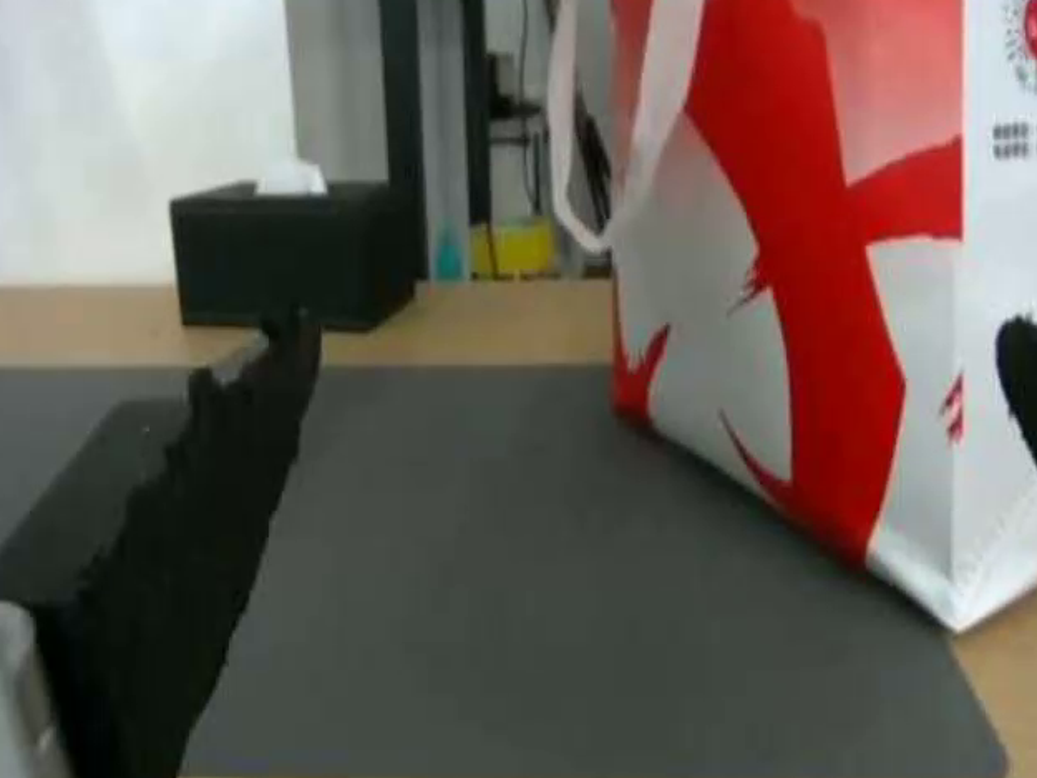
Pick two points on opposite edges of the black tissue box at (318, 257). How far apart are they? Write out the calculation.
Physical size ≈ 22.7 cm
Edge pixels: (175, 257), (415, 257)
Apparent size = 415 - 175 = 240 px
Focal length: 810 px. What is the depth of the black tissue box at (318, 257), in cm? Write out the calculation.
Depth = focal length × physical size / apparent size = 810 × 22.7 / 240 = 76.6 cm
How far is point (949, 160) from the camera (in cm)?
32.7
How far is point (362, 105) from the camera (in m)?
1.10
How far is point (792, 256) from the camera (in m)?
0.36
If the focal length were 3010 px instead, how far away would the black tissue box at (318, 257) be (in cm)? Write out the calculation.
Depth = focal length × physical size / apparent size = 3010 × 22.7 / 240 = 284.7 cm
